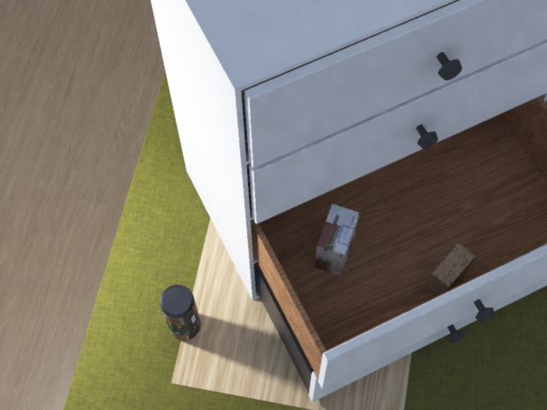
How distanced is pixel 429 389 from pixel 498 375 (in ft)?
0.381

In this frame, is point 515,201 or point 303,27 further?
point 515,201

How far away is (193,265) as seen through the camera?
1.512m

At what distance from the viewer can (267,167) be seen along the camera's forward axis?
3.428ft

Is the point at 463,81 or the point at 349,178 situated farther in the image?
the point at 349,178

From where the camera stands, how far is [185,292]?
134.9 centimetres

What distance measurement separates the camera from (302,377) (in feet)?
4.605

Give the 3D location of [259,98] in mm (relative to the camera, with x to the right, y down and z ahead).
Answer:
(-14, -108, 897)

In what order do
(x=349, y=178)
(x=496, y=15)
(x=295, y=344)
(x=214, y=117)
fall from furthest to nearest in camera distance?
(x=295, y=344), (x=349, y=178), (x=214, y=117), (x=496, y=15)

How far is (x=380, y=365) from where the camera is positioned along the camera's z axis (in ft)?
4.602

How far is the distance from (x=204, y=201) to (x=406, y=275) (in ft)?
1.302

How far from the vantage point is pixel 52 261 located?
7.851 feet

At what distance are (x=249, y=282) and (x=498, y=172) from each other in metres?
0.434

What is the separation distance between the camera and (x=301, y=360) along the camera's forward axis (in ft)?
4.385

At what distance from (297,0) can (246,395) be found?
28.28 inches

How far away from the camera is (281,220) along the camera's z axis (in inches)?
53.36

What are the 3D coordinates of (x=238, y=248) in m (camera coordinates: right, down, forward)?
(-0.054, 0.068, 1.368)
